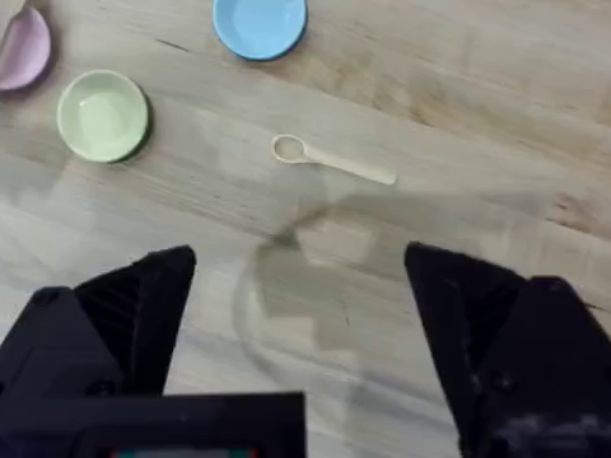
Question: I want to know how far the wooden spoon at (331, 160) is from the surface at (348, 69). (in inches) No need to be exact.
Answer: 3in

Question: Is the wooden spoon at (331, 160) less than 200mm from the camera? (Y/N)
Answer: N

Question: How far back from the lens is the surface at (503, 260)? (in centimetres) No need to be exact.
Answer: 40cm

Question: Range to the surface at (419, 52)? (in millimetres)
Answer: 400mm

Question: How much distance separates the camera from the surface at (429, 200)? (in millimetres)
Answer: 404mm

